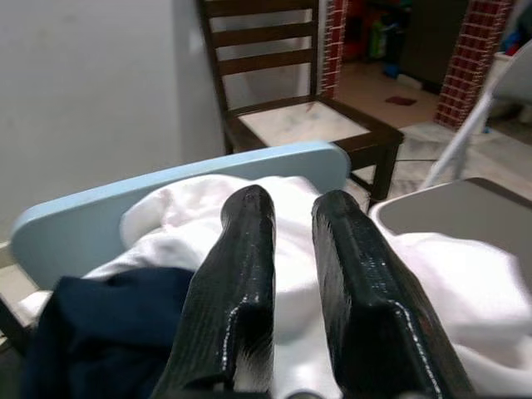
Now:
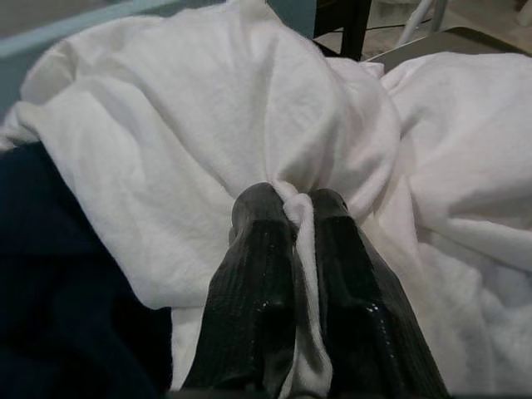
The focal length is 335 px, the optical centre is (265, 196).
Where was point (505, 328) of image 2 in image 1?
out of view
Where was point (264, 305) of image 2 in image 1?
on the gripper
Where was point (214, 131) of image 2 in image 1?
hidden
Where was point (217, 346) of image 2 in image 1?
on the gripper
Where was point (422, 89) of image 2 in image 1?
hidden
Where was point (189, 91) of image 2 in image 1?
hidden
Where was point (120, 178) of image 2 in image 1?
hidden
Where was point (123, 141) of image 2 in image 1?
hidden
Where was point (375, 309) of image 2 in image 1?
on the gripper
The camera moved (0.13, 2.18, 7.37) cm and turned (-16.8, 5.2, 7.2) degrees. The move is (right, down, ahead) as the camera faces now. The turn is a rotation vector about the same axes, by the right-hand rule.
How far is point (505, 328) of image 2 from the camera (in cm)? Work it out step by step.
Match in image 1: out of view, so can't triangulate
Estimated depth ≈ 9.5 cm
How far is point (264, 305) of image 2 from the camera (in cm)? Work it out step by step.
Match in image 1: it moves with the camera, so can't triangulate
Estimated depth ≈ 5.8 cm
